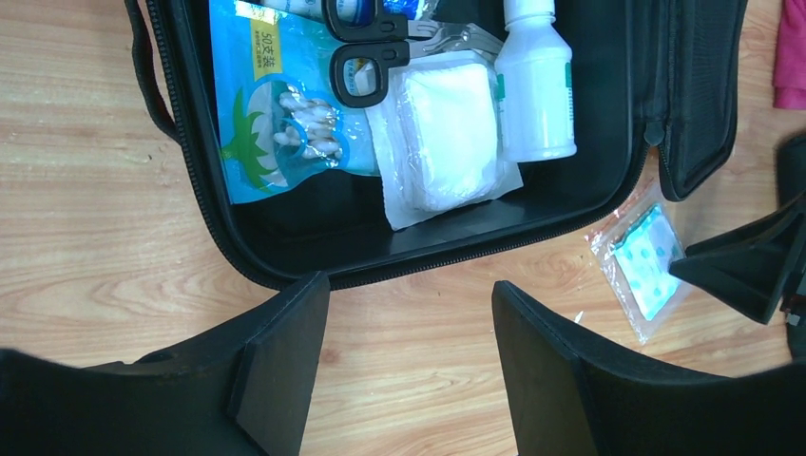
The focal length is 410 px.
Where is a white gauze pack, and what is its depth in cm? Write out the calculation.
Location: (434, 121)
Endpoints: (419, 59), (456, 207)
Size in the image = sqrt((456 - 419)^2 + (207 - 59)^2) = 153 px
Real size: about 8.5 cm
Distance = focal length * real size / size in the image = 410 * 8.5 / 153 = 22.8 cm
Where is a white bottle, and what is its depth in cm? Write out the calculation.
Location: (532, 64)
Endpoints: (499, 82), (570, 78)
Size in the image = sqrt((570 - 499)^2 + (82 - 78)^2) = 71 px
Real size: about 4.1 cm
Distance = focal length * real size / size in the image = 410 * 4.1 / 71 = 23.7 cm
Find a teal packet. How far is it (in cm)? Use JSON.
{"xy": [292, 135], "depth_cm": 20.1}
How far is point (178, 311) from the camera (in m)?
0.228
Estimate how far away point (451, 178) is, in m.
0.235
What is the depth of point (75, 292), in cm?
20.7
